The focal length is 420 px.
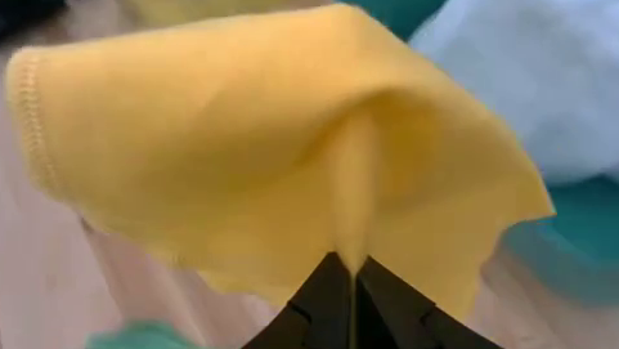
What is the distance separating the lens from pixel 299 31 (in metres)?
0.11

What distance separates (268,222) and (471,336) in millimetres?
67

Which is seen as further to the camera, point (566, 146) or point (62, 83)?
point (566, 146)

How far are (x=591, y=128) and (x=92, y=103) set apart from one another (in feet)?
0.85

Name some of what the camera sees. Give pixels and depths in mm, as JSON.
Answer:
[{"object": "yellow cloth", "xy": [346, 244], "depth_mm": 102}]

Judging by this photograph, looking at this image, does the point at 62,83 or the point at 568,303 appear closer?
the point at 62,83

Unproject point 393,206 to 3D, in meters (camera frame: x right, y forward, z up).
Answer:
(0.024, 0.120, -0.009)

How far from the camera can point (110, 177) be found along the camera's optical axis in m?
0.11

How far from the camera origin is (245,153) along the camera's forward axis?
10.8 centimetres

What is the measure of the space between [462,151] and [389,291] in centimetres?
5.6

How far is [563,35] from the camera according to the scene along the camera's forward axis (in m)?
0.23

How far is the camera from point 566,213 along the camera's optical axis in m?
0.28

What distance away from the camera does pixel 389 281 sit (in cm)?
8.6

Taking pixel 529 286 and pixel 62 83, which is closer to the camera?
pixel 62 83

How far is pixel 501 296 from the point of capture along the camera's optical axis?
271 millimetres

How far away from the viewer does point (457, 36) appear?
25.2 cm

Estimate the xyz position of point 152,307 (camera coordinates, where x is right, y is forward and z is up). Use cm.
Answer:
(-11.5, 30.0, -9.7)

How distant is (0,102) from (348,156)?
469 millimetres
